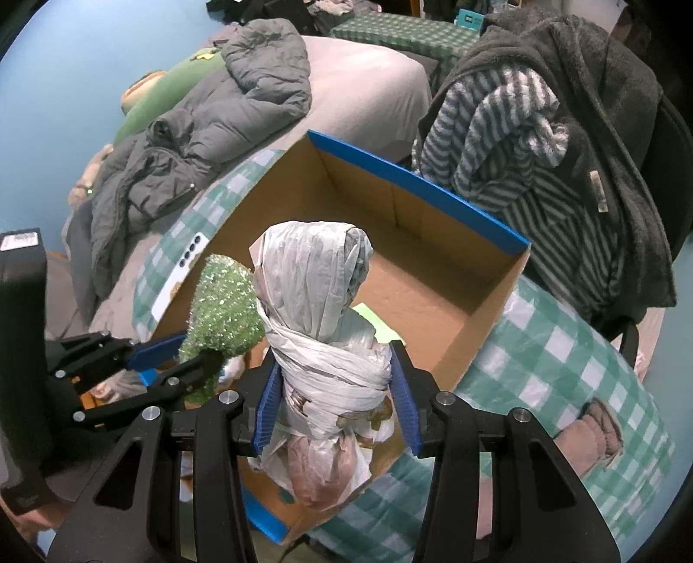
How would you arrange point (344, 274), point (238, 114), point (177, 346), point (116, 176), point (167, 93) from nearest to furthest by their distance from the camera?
point (344, 274) < point (177, 346) < point (238, 114) < point (116, 176) < point (167, 93)

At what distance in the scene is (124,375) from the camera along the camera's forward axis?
2.328 feet

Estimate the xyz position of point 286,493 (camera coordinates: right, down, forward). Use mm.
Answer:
(-49, 214, 202)

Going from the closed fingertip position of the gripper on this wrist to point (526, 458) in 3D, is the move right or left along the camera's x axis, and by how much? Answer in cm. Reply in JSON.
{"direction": "right", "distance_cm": 4.8}

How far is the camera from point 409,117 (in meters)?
0.88

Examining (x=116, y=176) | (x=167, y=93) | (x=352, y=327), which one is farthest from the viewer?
(x=167, y=93)

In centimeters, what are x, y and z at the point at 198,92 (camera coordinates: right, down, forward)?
(-56.7, -77.5, 79.6)

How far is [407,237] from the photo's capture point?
11.42 inches

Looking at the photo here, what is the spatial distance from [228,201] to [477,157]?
376 millimetres

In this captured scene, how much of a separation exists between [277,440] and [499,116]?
38.1cm

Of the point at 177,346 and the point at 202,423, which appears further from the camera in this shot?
the point at 177,346

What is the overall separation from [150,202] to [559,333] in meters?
1.01

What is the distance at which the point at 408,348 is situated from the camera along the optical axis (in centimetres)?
25.8

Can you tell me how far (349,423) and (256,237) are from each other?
0.22 meters

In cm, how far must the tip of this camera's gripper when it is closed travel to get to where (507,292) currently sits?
11.6

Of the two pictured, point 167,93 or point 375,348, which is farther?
point 167,93

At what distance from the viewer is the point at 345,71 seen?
30.61 inches

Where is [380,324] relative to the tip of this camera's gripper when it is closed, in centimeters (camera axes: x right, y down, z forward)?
(4.5, 0.9, 14.1)

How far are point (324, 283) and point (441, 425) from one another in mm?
57

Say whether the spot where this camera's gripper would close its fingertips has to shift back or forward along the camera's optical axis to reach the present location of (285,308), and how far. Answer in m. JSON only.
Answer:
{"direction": "back", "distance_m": 0.039}

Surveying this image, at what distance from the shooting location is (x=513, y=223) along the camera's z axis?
0.37 meters

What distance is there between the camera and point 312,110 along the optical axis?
2.431ft

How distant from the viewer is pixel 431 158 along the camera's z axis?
36.4cm

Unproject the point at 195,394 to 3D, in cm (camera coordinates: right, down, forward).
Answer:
(-9.2, 7.5, 14.6)

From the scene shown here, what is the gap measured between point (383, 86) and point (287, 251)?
94.6cm

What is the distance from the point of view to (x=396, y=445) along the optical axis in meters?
0.15

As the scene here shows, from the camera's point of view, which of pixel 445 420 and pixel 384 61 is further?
pixel 384 61
